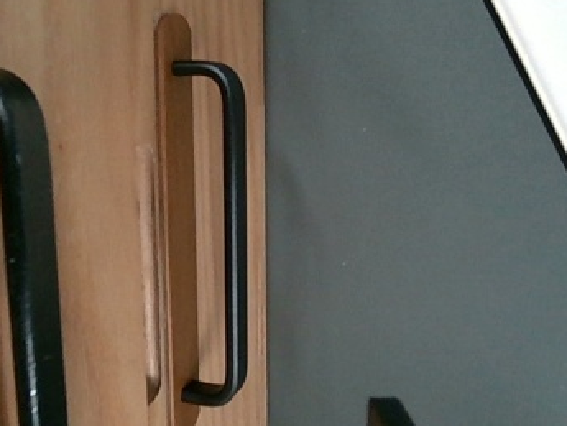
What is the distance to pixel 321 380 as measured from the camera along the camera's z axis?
44.7cm

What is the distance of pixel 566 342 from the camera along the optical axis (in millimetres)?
389

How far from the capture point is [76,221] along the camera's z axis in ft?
0.72

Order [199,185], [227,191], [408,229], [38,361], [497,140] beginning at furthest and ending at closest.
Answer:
[408,229], [497,140], [199,185], [227,191], [38,361]

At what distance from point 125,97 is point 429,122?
8.05 inches

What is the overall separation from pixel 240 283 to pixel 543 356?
0.667ft

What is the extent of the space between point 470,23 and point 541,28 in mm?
37

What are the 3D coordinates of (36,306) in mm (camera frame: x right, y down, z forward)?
(-63, 24, 156)

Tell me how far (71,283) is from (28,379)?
6.8cm

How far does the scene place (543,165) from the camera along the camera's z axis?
0.37m

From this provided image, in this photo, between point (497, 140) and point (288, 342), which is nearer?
point (497, 140)

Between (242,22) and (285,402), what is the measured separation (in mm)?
265

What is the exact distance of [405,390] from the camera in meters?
0.43

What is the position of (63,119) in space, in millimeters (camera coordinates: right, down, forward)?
(-76, -32, 210)

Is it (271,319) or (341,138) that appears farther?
(271,319)

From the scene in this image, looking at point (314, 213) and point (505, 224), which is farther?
point (314, 213)

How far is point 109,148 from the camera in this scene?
0.24 meters

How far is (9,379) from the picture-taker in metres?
0.18

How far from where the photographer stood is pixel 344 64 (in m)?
0.40

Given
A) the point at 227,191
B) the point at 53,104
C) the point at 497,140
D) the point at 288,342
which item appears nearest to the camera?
the point at 53,104

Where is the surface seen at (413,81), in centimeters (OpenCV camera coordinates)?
(7.6, -7.9, 38.5)

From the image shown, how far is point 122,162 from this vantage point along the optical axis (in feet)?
0.81

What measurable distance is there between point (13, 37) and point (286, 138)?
248 mm
